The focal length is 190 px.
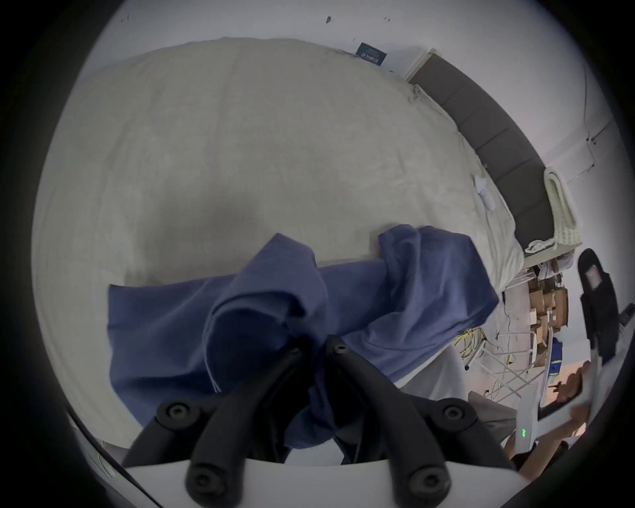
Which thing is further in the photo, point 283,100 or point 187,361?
point 283,100

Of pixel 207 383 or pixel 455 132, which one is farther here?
pixel 455 132

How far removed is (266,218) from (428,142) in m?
0.492

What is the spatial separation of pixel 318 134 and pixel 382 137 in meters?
0.149

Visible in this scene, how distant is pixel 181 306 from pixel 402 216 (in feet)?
0.922

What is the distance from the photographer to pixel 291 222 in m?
0.183

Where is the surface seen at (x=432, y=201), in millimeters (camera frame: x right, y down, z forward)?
(213, -100, 300)

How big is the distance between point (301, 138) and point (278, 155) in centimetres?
5.1

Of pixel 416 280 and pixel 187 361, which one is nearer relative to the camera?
pixel 187 361

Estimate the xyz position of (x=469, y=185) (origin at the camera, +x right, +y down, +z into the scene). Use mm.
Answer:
(460, -212, 422)

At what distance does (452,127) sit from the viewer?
0.552 meters

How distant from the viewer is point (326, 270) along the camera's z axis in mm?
169

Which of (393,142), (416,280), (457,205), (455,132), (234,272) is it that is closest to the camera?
(234,272)

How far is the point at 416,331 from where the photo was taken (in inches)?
6.36

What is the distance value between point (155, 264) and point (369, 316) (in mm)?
203

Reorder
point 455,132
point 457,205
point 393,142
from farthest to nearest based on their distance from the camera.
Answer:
1. point 455,132
2. point 457,205
3. point 393,142

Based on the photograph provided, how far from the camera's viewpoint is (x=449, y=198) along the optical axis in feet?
1.104

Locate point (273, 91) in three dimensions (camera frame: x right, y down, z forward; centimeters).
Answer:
(-7.8, -28.4, 23.9)

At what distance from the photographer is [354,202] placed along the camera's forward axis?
22.2cm

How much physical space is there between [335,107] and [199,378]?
0.435m

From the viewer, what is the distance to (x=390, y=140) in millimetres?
309

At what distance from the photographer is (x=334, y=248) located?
0.193 m

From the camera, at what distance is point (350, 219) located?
0.695 feet
